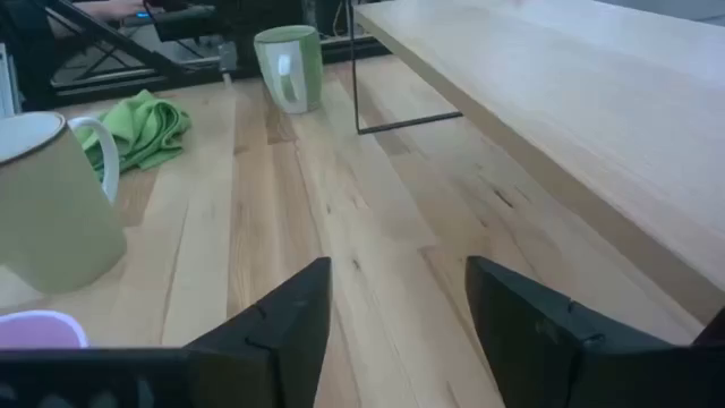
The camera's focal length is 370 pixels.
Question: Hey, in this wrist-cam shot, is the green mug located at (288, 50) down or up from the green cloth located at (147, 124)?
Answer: Up

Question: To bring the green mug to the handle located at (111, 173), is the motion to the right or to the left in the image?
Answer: Left

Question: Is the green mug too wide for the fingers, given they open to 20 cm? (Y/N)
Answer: N

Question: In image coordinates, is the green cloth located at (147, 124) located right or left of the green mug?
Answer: Left

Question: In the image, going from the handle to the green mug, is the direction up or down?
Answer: Up

